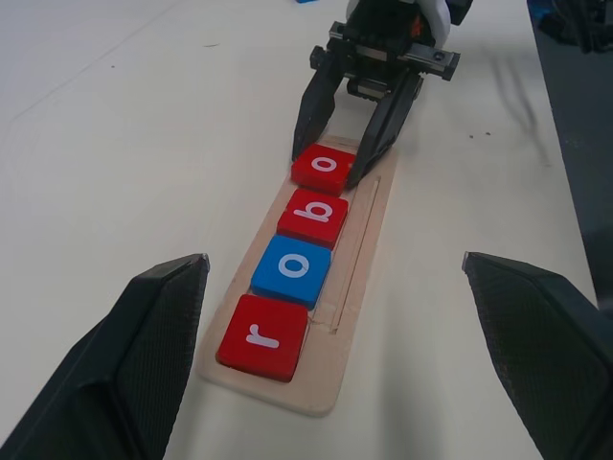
- How far are the wooden tray near [358, 250] and the spot at [488, 339] from each other (centimeters)? Roughly is fine. Tell me briefly.
- My estimate is 11 centimeters.
- What is the distance between the camera and the wooden tray near [358, 250] (centimeters)? Roughly is fine. Tell me briefly.
- I'd estimate 20 centimeters.
- If I'm looking through this camera, how far away is the spot at [318, 192] (centimeters)? Roughly is fine. Tell me briefly.
- Somewhere near 22 centimeters.
- Checking: how far is the spot at [308, 267] from the spot at [158, 16] (centimeters)? Roughly is fine. Tell me briefly.
- ~38 centimeters
- How far does the spot at [233, 246] sit from the spot at [328, 335] (centimeters)? Roughly is fine. Tell me briefly.
- Looks like 7 centimeters.
- Could you estimate how far the spot at [158, 16] is from the camera (centimeters)? Roughly is fine. Tell me briefly.
- Roughly 41 centimeters from the viewpoint.
